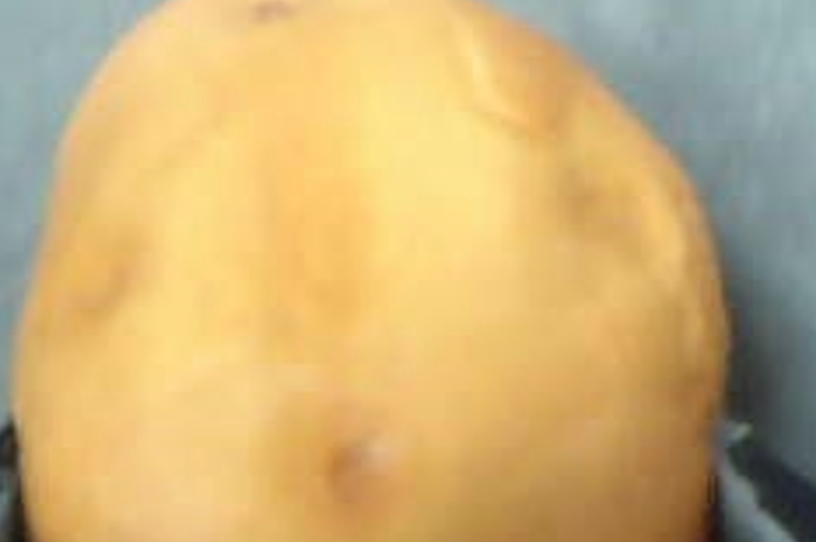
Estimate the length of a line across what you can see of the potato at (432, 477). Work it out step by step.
Physical size: about 5.0 cm
Endpoints: (22, 477), (712, 477)
Size in the image = 712 - 22 = 690 px
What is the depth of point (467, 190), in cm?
11.0
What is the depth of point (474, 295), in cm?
10.6
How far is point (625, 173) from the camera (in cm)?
12.1
